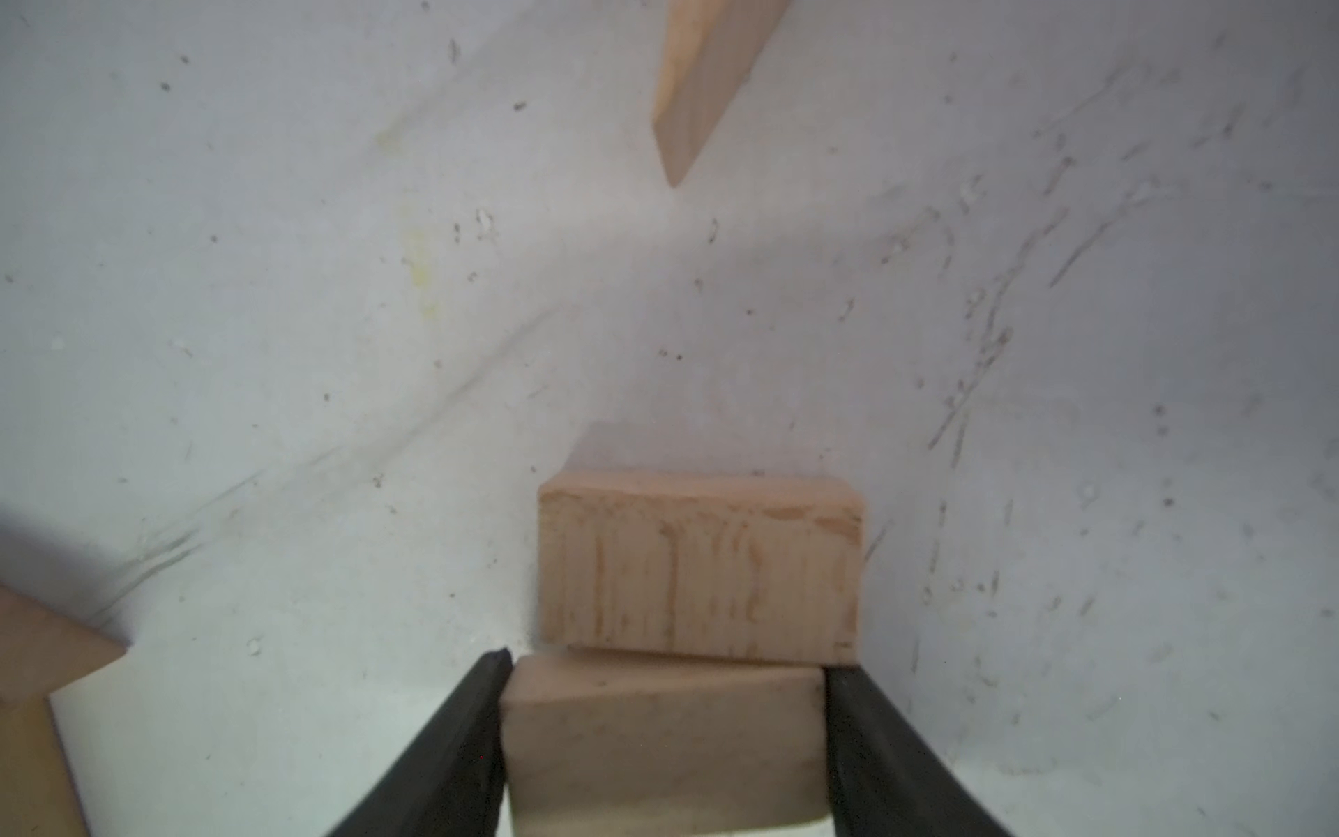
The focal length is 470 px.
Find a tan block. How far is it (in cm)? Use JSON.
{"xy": [663, 738], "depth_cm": 8.3}
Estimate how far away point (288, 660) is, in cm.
11.8
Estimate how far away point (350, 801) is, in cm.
12.0
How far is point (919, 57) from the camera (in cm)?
8.9
